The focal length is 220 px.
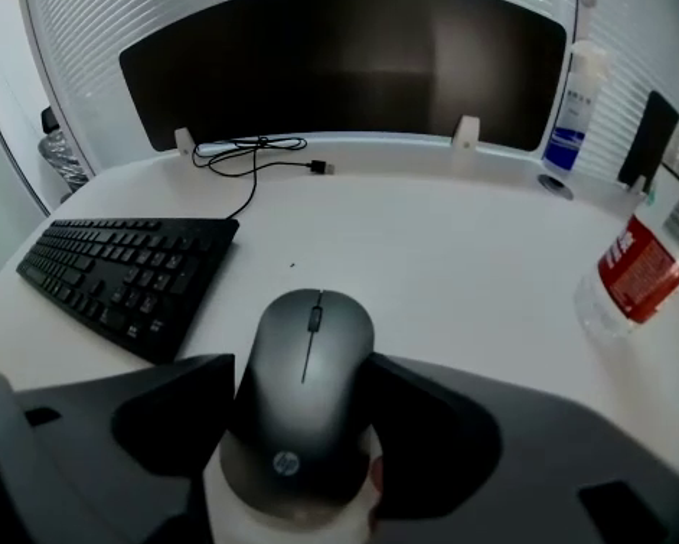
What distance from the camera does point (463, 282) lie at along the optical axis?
0.17 metres

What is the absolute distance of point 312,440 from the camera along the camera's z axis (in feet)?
0.23

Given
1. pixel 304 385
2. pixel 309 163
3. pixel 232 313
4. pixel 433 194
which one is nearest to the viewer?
pixel 304 385

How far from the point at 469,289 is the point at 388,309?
72mm

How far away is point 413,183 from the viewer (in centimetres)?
26.3

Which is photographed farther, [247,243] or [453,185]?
[453,185]

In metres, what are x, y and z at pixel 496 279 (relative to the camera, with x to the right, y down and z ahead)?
(0.138, 0.008, 0.177)

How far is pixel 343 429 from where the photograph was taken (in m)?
0.08

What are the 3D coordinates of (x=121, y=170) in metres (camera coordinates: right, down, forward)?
(-0.558, -0.259, 0.355)

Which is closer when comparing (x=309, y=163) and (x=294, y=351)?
(x=294, y=351)

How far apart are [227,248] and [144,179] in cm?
35.6

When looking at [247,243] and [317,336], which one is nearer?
[317,336]

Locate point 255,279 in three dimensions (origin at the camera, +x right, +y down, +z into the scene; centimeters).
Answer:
(-6.8, 0.7, 16.9)

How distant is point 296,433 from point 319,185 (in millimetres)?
251

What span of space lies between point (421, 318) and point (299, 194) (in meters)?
0.19

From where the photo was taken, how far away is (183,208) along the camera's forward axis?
0.23 metres

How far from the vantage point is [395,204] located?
0.23m

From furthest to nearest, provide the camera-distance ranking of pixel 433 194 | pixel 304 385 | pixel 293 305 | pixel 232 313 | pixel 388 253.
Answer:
pixel 433 194
pixel 388 253
pixel 232 313
pixel 293 305
pixel 304 385

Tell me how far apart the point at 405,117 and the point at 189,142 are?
1.373ft

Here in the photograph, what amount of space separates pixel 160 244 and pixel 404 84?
1.287 ft

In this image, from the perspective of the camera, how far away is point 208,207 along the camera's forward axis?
0.23 meters

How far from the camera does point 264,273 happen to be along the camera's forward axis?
17.3 cm

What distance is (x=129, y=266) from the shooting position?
13.8 cm
